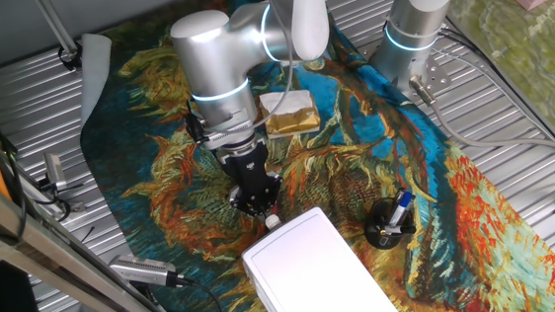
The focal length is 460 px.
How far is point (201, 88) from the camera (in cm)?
74.5
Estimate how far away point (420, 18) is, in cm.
99.3
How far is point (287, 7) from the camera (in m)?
0.733
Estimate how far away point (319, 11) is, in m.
0.749
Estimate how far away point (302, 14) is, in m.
0.725
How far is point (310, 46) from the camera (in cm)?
74.4
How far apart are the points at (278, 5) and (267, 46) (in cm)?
7.0
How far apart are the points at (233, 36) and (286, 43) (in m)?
0.087
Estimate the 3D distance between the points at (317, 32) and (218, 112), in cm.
21.1
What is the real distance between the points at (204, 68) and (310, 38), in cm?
17.7
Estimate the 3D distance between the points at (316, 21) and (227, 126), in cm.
23.0
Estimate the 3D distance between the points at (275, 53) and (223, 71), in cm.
9.9
